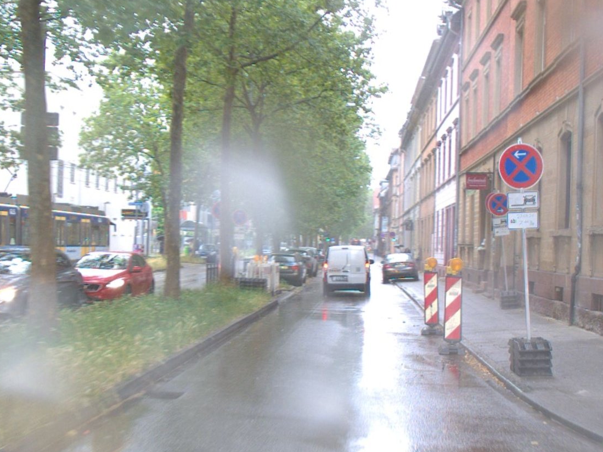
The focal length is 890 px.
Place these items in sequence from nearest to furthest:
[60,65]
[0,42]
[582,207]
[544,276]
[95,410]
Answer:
[95,410] → [582,207] → [544,276] → [0,42] → [60,65]

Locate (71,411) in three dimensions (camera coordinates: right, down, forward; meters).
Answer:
(-2.02, 1.56, 7.65)

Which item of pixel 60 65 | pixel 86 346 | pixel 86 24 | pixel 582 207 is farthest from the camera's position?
pixel 60 65

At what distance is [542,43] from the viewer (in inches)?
909

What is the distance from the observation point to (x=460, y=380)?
15.0 metres

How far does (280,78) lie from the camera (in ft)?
102

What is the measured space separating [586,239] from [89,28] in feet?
36.1

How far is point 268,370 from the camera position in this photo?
11.8 metres

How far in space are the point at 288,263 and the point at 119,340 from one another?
90.0 ft

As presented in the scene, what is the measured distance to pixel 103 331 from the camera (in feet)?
42.7

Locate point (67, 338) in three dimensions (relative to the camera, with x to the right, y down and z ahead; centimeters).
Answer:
(-298, 137, 1117)

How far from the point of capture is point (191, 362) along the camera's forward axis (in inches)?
505

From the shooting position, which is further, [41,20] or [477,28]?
[477,28]

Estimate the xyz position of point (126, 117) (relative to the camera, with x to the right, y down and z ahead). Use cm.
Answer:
(-1033, -609, 5187)

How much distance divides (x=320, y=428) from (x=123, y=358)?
3.12 meters

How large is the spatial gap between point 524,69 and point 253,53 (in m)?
8.54

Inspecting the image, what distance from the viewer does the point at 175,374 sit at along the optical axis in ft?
37.7

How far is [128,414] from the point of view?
1020 centimetres

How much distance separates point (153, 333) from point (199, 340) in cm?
232

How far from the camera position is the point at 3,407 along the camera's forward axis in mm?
6721

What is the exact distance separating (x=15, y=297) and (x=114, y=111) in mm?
38917

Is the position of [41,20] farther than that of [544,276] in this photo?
No

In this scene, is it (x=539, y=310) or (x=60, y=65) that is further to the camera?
(x=60, y=65)
